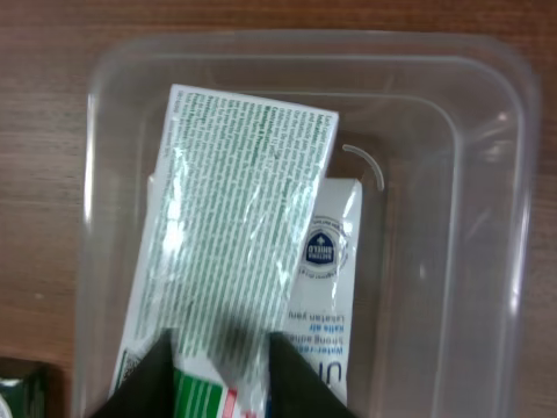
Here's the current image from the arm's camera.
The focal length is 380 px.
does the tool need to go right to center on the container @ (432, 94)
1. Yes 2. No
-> 1
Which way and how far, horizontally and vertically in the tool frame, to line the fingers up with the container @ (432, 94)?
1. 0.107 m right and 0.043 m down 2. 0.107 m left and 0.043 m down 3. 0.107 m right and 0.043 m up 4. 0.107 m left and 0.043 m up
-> 3
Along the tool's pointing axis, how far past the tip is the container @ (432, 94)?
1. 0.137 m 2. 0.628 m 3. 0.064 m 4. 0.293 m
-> 1
